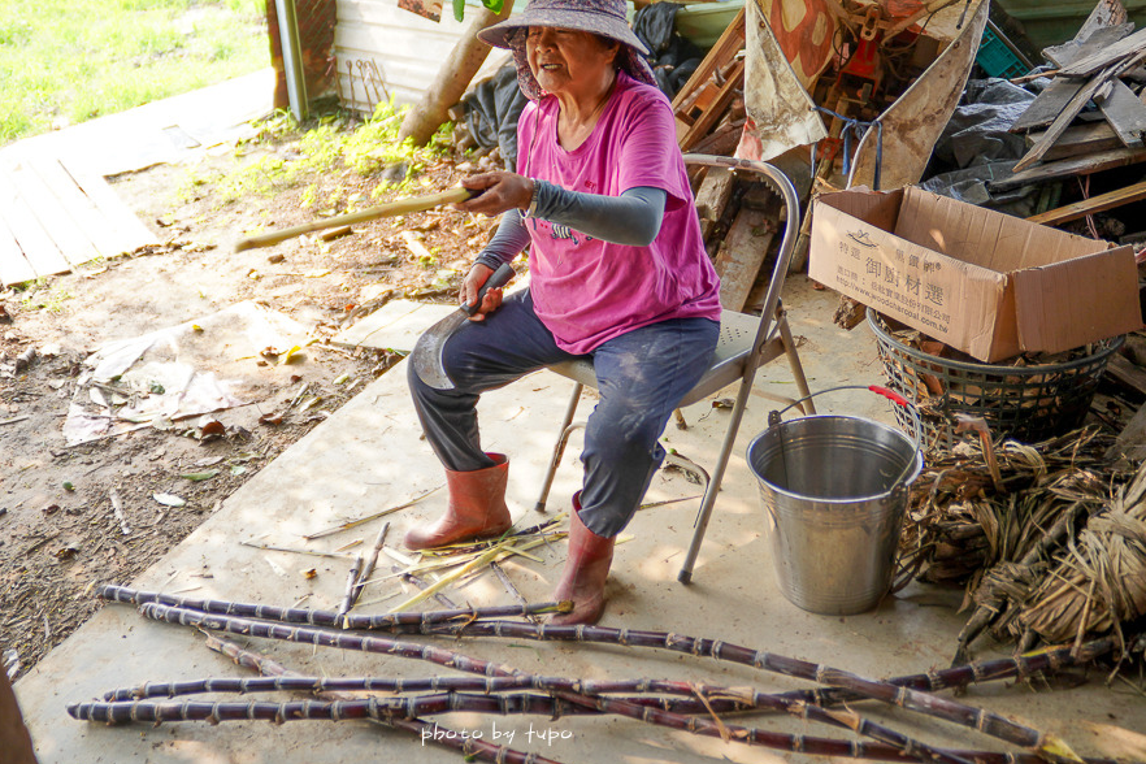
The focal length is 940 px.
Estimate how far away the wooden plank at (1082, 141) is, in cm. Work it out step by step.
Edge pixels: (1041, 159), (1123, 145)
True span ≈ 34.8 cm
Span in the image = sqrt((1123 - 1041)^2 + (159 - 145)^2) = 83 px
Depth = focal length * true span / span in the image = 940 * 34.8 / 83 = 394.1 cm
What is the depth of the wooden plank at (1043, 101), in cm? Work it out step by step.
Edge pixels: (1011, 131), (1086, 79)
True span ≈ 40.9 cm
Span in the image = sqrt((1086 - 1011)^2 + (131 - 79)^2) = 91 px
Depth = focal length * true span / span in the image = 940 * 40.9 / 91 = 422.5 cm
